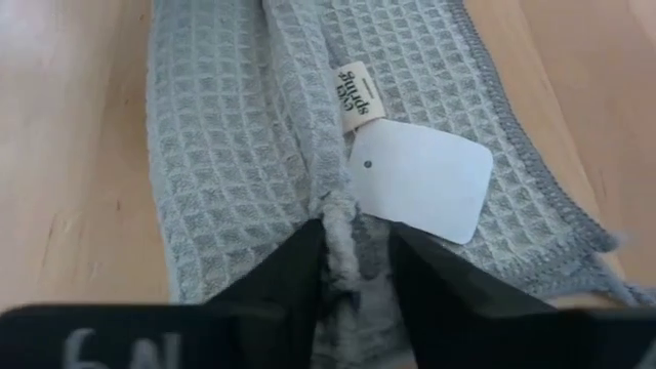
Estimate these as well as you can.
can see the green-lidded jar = No
